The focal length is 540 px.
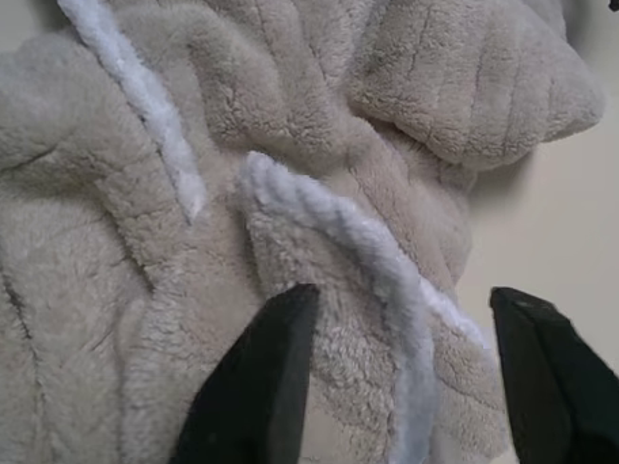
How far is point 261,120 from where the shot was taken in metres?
0.17

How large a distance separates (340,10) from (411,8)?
0.02m

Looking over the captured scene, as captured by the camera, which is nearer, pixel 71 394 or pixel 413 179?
pixel 71 394

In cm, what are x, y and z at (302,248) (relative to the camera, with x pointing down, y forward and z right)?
(0.5, 15.0, -0.2)

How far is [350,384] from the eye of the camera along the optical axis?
15.3cm

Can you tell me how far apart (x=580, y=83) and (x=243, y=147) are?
0.430ft

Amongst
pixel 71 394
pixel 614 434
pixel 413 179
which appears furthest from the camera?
pixel 413 179

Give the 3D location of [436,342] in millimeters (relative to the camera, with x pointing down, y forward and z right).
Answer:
(34, 159, 39)

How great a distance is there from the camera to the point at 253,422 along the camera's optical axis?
85 mm

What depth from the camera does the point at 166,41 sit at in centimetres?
16.6

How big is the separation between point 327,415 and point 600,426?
0.09 meters

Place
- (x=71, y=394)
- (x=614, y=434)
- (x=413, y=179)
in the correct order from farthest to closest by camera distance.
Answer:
(x=413, y=179) > (x=71, y=394) > (x=614, y=434)

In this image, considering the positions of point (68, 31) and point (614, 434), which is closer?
point (614, 434)

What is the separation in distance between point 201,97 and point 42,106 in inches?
1.75

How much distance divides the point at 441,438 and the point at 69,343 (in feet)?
0.37

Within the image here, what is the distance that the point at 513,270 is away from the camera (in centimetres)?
22.7

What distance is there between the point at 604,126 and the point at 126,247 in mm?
254

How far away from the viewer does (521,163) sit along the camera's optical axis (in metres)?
0.24

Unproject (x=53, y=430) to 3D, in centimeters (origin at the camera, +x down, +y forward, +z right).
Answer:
(5.2, 13.9, -6.6)

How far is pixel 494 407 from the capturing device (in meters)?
0.16

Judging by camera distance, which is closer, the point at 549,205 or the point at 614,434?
the point at 614,434

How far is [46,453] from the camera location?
0.14 m

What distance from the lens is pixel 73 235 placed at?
0.504ft
